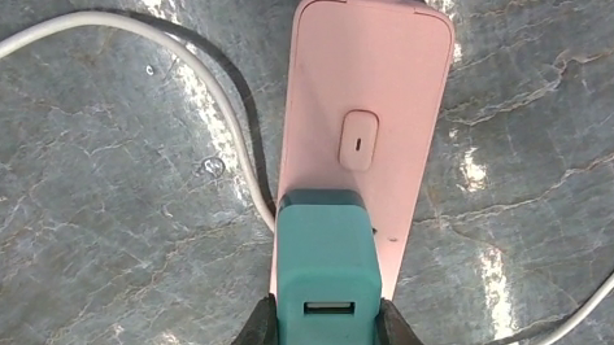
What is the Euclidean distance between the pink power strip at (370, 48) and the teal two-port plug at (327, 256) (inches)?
2.2 inches
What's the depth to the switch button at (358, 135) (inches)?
5.6 inches
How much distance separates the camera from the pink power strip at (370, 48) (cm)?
13.3 centimetres
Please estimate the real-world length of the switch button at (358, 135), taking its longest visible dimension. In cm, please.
1.8 centimetres
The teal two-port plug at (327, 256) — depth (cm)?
12.6 centimetres
